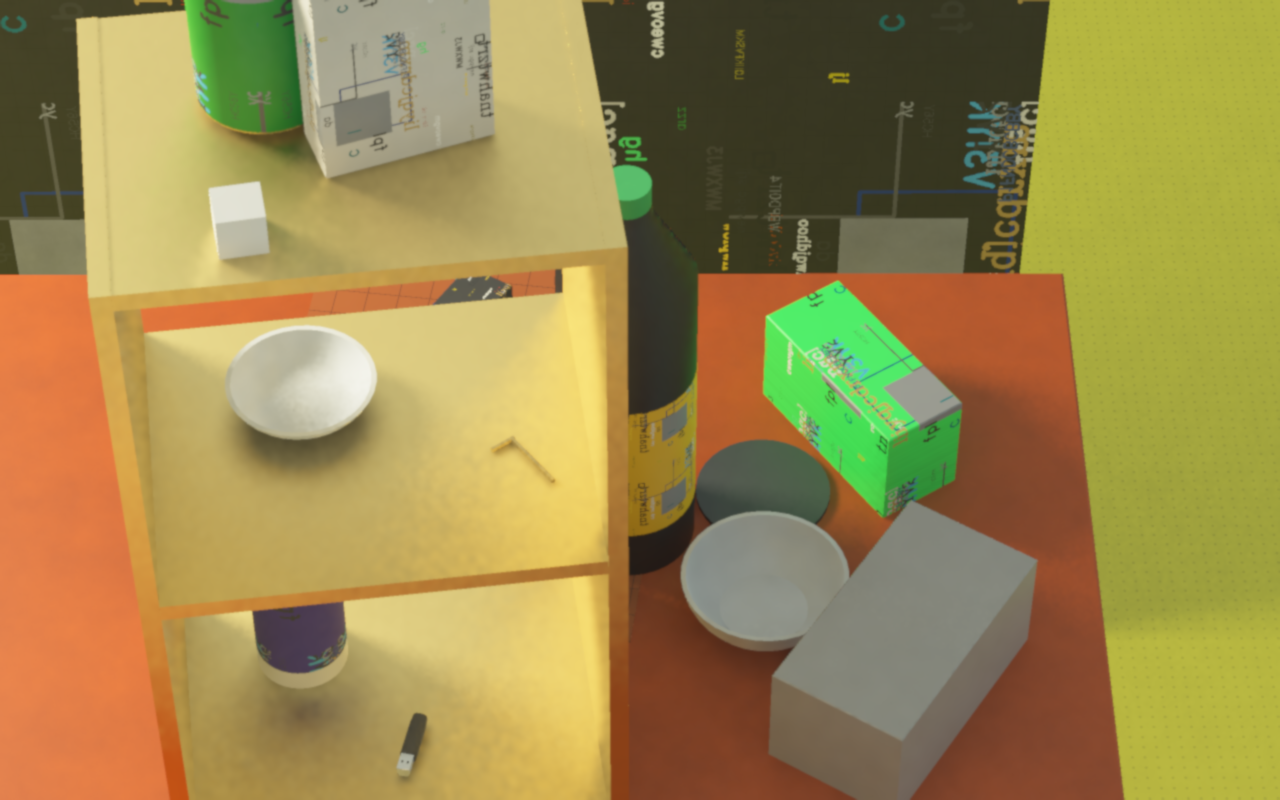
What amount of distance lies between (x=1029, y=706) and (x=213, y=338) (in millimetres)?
564

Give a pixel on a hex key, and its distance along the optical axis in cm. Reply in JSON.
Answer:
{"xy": [525, 454], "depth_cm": 204.6}

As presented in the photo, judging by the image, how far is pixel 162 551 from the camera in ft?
6.562

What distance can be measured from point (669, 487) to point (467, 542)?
0.292m

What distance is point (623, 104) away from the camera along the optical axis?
275.0 cm

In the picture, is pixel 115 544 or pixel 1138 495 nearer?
pixel 115 544

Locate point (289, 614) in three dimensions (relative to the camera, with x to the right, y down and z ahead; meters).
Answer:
(-0.215, 0.131, 2.191)

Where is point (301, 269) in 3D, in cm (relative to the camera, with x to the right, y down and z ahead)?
(-17.1, -6.6, 180.4)

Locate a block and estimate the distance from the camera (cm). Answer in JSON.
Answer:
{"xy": [239, 220], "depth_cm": 179.2}

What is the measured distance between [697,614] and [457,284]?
32.1cm

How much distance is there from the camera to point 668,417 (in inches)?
87.49

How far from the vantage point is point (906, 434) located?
230.7 centimetres

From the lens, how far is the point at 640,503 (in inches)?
89.41

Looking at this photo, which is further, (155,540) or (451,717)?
(451,717)

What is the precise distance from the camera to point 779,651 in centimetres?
228.1

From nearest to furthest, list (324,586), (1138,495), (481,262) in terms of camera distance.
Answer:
(481,262) < (324,586) < (1138,495)

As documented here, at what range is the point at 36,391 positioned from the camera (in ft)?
7.984

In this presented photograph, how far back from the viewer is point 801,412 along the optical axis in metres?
2.393

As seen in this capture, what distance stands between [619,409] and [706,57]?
2.807 ft
